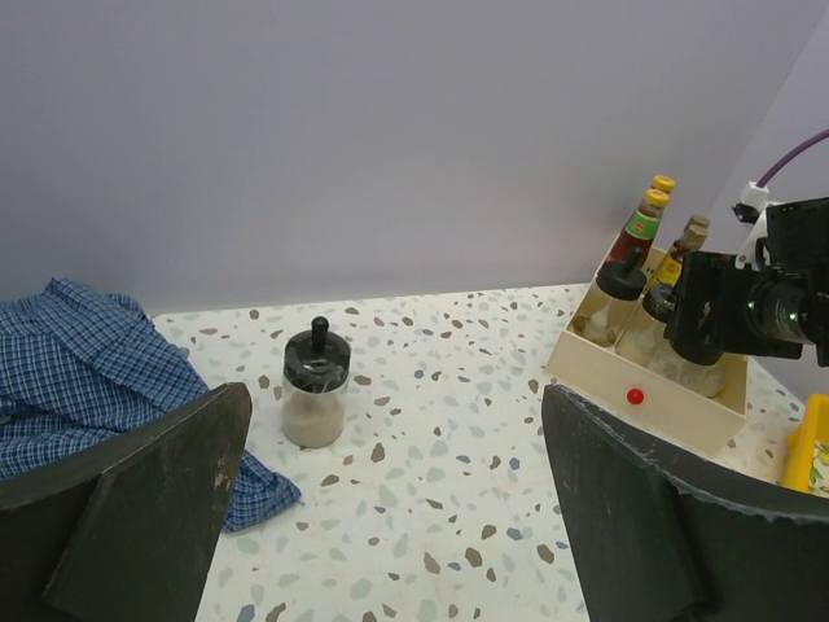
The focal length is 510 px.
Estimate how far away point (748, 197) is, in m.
0.501
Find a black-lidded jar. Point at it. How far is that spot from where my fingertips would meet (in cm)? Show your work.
Where the fingertips would meet: at (394, 398), depth ≈ 14.8 cm
Black-lidded jar: at (317, 355), depth ≈ 46.4 cm
Forward = object depth - fingertip depth = 46.4 - 14.8 = 31.6 cm
Right of the fingertips ≈ -8.8 cm
Down from the fingertips ≈ 1.3 cm
Straight-line distance = √(forward² + right² + down²) = √(31.6² + (-8.8)² + 1.3²) = 32.8 cm
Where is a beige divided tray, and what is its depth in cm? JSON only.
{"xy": [704, 424], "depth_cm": 58.9}
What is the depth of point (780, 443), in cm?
64.4
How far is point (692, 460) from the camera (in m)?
0.090
